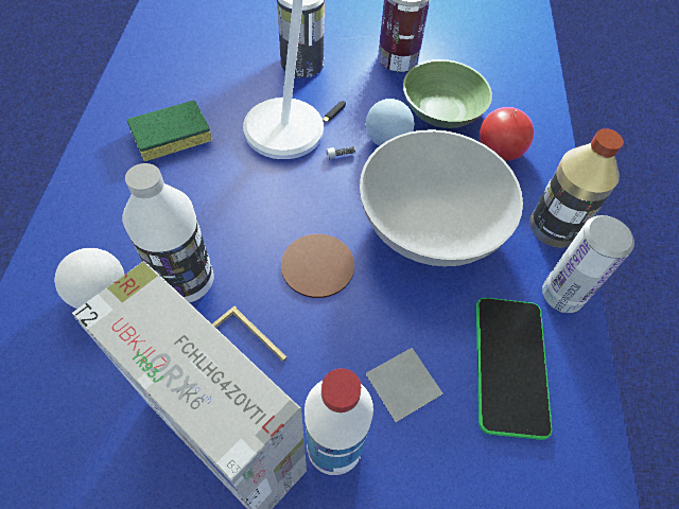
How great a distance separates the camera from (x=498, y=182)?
2.287 ft

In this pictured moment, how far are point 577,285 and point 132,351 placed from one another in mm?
455

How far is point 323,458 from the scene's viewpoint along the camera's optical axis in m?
0.497

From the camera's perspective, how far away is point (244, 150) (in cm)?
77.1

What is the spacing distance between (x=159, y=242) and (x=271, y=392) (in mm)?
227

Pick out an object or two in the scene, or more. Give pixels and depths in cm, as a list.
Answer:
- bottle (577,190): 61.2 cm
- phone (511,370): 60.2 cm
- coaster (317,265): 67.1 cm
- sponge (169,129): 75.1 cm

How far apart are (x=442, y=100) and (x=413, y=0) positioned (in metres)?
0.147

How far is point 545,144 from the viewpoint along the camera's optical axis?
79.9 centimetres

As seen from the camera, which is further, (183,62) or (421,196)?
(183,62)

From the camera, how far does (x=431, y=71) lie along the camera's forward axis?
832 millimetres

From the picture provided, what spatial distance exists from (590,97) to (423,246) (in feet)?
6.295

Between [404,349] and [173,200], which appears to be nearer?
[173,200]

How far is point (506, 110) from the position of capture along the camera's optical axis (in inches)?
29.07

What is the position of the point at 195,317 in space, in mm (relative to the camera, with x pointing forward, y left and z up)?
(406, 103, -45)

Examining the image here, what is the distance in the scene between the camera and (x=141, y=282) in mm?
420

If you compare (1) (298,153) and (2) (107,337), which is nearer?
(2) (107,337)

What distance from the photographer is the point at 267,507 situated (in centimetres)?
50.7

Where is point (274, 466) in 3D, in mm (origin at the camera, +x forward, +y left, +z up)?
(420, 48, -159)
